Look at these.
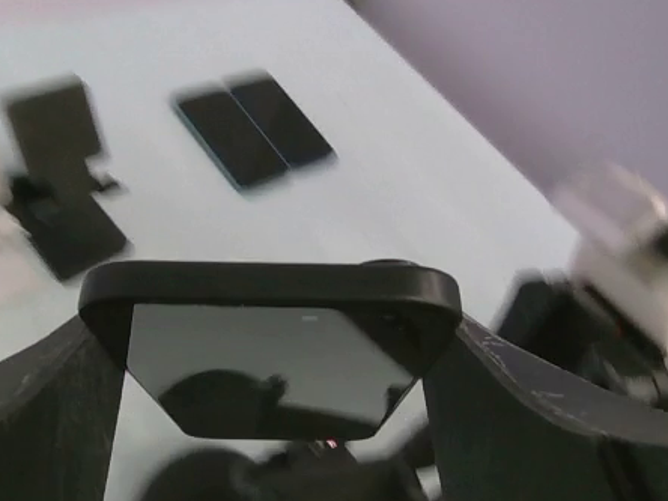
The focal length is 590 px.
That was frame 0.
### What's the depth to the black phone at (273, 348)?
12.8 cm

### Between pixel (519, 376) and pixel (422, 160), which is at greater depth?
pixel (422, 160)

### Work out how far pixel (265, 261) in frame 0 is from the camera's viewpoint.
56.2 cm

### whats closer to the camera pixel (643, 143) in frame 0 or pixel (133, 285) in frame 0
pixel (133, 285) in frame 0

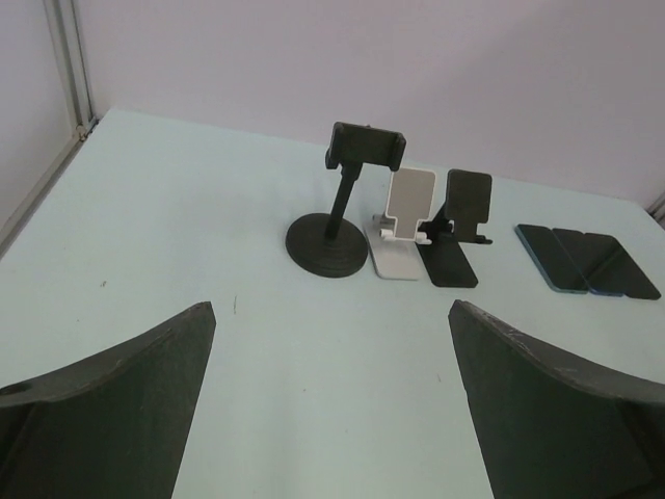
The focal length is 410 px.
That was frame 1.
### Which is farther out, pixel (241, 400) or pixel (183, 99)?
pixel (183, 99)

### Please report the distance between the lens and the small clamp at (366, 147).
41.1 cm

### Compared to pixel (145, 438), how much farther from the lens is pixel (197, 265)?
37.6 cm

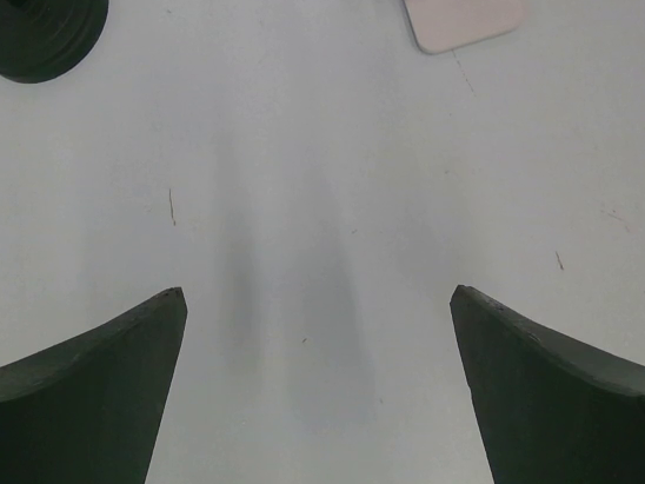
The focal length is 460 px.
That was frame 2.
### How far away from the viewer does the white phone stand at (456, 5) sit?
28.2 cm

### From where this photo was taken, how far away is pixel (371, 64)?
29.1 cm

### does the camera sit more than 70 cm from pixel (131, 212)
no

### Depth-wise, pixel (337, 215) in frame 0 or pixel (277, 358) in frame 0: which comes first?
pixel (277, 358) in frame 0

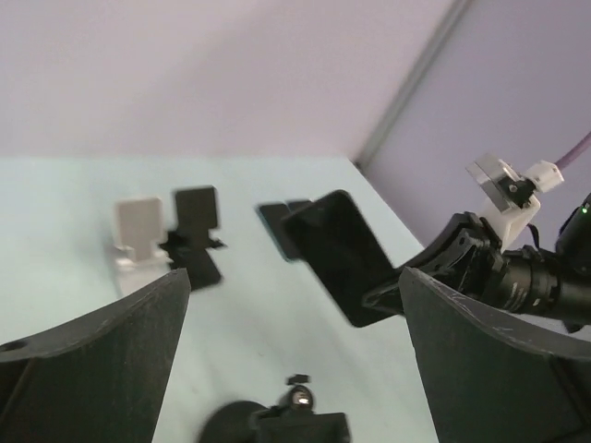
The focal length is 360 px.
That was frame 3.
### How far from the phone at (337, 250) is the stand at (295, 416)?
14.5 cm

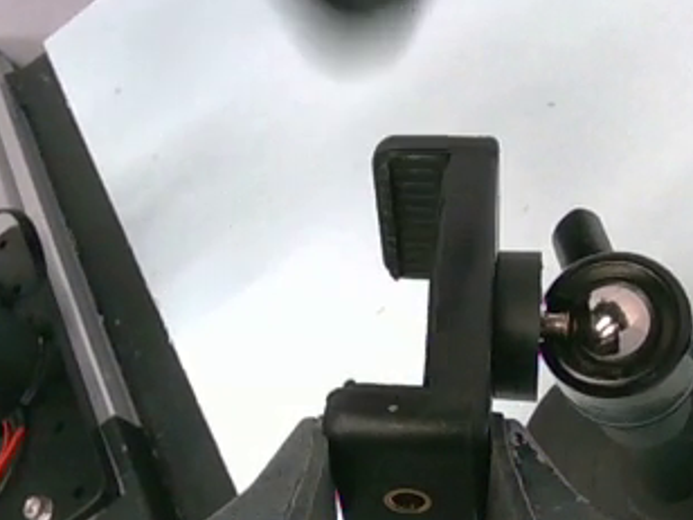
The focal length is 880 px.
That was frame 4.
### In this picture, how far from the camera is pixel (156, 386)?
44.3 cm

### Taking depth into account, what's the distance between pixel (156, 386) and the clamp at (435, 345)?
32.8 cm

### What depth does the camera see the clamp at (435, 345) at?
13.7 cm

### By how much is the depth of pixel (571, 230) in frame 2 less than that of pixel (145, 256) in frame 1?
21.1 cm

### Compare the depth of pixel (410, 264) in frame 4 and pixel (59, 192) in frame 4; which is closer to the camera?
pixel (410, 264) in frame 4

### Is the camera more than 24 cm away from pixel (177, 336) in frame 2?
no

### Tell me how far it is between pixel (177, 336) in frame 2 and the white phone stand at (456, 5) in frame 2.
25.8 cm

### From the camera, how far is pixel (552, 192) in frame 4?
38.4 cm

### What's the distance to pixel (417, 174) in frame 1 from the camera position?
51.8 cm

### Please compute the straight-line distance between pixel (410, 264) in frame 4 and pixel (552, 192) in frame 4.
22.0 cm

